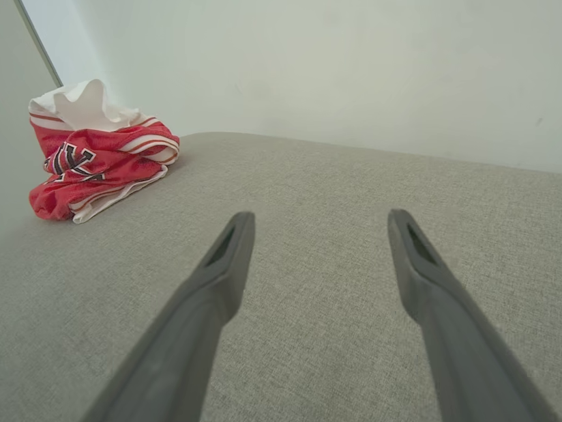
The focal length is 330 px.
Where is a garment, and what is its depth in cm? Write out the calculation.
Pixel: (110, 149)
Opposite edges: (58, 89), (120, 199)
Span in pixels = sqrt((120 - 58)^2 + (199 - 89)^2) = 126 px
True span: about 13.6 cm
Depth = focal length * true span / span in pixels = 330 * 13.6 / 126 = 35.6 cm
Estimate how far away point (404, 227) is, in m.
0.101
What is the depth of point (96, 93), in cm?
39.4
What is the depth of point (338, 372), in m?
0.183
